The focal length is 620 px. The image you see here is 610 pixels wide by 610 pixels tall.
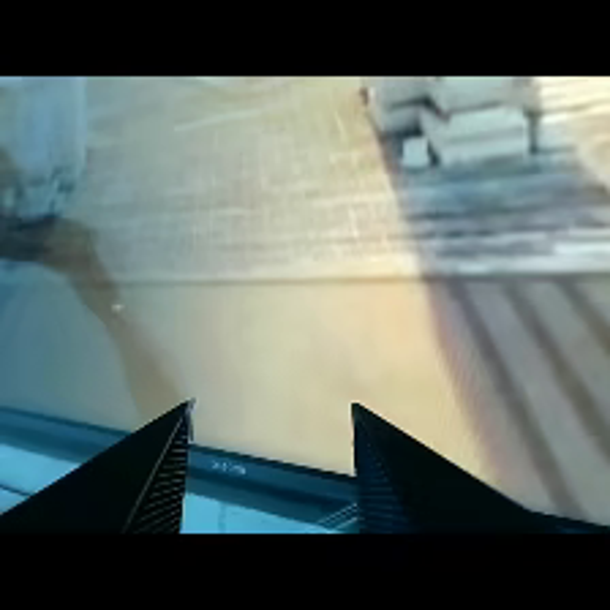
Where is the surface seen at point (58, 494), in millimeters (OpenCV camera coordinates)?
(-44, 33, 132)

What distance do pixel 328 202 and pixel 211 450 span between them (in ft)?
0.65

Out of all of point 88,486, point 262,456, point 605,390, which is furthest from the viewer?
point 262,456

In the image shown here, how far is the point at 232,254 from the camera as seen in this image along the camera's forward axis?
0.45 m

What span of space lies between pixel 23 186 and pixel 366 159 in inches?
14.31

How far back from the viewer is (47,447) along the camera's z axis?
0.58m

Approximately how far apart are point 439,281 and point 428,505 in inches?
9.65

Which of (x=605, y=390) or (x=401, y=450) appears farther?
(x=605, y=390)

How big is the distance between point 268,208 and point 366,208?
7.5cm

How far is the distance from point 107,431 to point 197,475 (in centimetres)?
10.7

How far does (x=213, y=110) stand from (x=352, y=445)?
10.16 inches

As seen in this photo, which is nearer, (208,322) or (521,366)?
(521,366)

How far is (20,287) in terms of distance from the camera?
23.78 inches

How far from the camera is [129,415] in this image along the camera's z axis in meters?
0.52

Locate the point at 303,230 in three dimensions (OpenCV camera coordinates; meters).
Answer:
(0.025, -0.072, 0.411)

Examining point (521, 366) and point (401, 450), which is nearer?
point (401, 450)

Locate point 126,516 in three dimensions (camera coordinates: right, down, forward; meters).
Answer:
(-0.030, 0.038, 0.135)

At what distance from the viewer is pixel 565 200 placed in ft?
1.04

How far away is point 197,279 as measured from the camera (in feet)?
1.54

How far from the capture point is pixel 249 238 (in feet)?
1.44

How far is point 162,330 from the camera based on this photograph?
1.613 feet

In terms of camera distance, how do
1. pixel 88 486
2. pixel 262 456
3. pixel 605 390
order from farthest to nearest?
pixel 262 456 → pixel 605 390 → pixel 88 486

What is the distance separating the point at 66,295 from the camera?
563 millimetres
